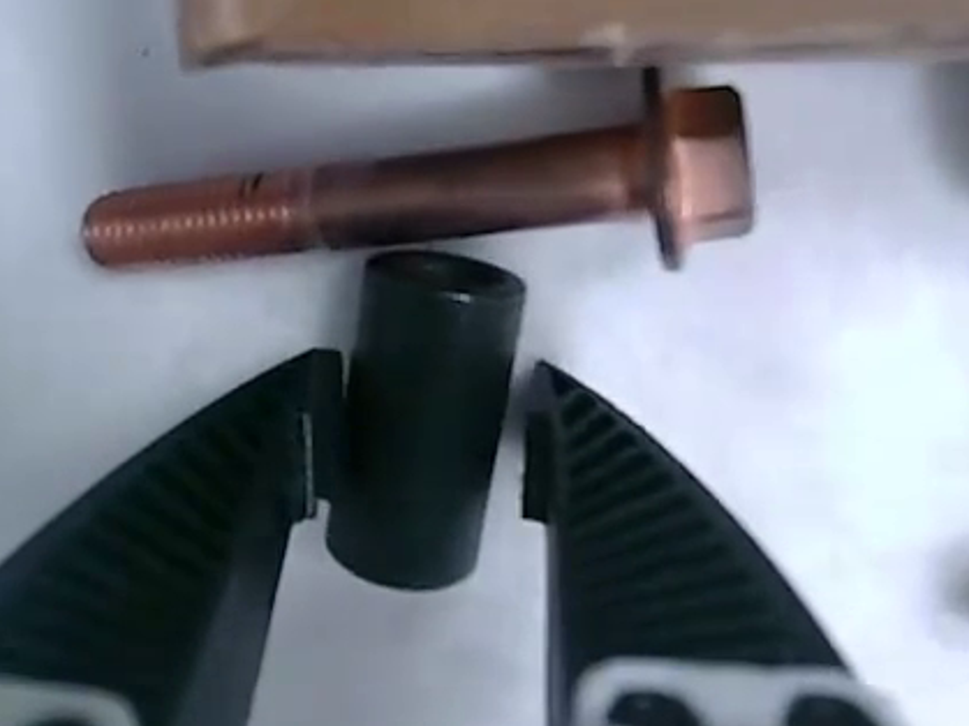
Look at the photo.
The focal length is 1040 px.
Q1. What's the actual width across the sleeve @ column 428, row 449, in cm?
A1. About 1.8 cm.

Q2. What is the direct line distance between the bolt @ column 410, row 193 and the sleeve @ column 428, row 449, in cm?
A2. About 2.8 cm, straight-line.

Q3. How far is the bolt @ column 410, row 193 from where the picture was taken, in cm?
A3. Around 10.8 cm.

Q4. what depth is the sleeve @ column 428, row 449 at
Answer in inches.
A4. 4.5 in, roughly.

